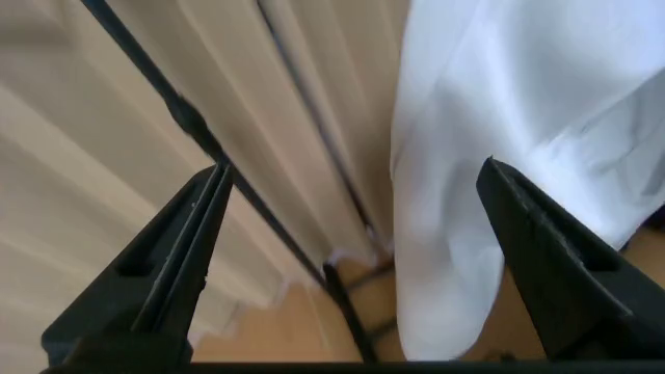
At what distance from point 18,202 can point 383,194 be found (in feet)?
2.719

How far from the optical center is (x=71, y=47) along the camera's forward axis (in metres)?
0.537

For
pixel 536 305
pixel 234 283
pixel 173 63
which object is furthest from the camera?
pixel 234 283

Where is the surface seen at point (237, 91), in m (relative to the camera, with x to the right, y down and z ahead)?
(-0.191, -0.194, 0.704)

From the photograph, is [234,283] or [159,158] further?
[234,283]

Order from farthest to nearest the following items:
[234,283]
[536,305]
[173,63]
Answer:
[234,283]
[173,63]
[536,305]

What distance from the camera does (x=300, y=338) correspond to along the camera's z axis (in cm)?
110.2

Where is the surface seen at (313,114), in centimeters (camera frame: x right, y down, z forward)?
(-3.5, -15.2, 73.4)

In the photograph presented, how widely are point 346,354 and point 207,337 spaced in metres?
0.526

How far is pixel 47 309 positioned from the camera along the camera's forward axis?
833 mm

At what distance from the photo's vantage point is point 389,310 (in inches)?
41.79

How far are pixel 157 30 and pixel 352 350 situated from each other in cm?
95.8

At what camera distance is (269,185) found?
87.0cm

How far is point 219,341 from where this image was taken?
1190 millimetres

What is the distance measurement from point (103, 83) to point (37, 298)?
56.9 centimetres

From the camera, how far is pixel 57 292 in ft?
2.618

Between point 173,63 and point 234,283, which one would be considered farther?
point 234,283

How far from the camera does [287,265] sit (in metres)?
1.095

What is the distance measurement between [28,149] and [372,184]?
743 mm

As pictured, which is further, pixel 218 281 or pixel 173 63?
pixel 218 281

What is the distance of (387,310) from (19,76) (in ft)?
3.330

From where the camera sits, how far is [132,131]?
0.650 metres

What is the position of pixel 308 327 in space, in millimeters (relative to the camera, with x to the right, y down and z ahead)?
(-70, 471, 1113)
